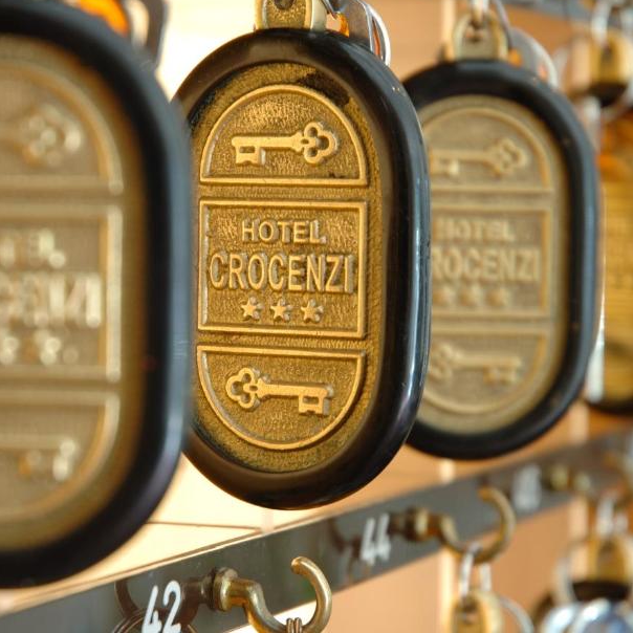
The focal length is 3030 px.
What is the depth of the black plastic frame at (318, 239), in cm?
54.6
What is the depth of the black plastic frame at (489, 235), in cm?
62.8
